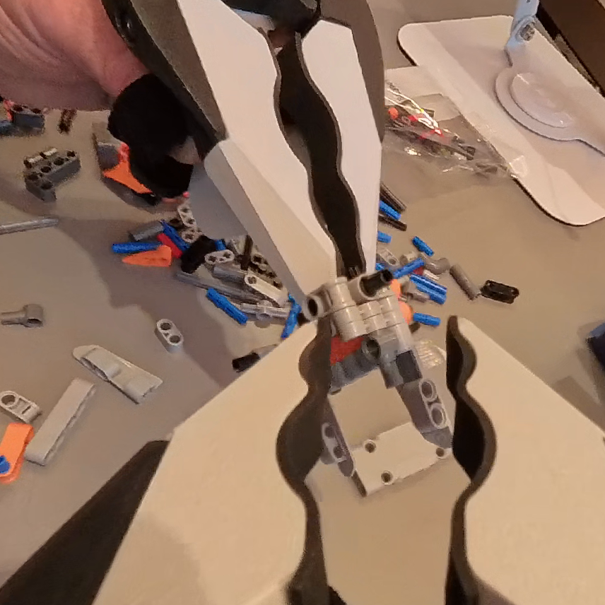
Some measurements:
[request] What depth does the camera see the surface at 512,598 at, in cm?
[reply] ~6.1 cm.
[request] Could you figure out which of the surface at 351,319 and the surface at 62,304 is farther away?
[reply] The surface at 62,304.
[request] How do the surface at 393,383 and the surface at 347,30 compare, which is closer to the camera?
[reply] The surface at 393,383.
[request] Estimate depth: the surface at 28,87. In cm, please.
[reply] ~25.0 cm.
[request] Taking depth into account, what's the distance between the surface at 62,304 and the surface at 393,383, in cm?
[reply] ~18.5 cm.
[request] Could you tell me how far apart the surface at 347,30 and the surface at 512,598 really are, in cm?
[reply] ~19.6 cm.
